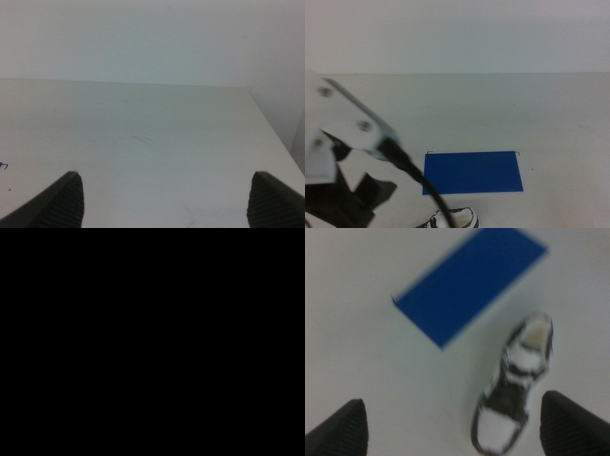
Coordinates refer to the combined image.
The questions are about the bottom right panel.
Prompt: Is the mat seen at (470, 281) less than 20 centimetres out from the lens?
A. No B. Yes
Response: A

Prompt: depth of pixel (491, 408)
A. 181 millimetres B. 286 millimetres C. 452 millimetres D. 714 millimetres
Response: B

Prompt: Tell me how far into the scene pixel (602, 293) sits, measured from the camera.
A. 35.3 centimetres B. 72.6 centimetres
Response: A

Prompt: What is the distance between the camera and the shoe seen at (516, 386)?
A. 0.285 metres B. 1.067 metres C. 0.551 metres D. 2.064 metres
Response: A

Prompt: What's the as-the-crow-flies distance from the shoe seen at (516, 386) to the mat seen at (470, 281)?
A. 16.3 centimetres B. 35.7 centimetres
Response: A

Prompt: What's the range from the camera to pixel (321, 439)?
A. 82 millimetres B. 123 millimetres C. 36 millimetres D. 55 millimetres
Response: A

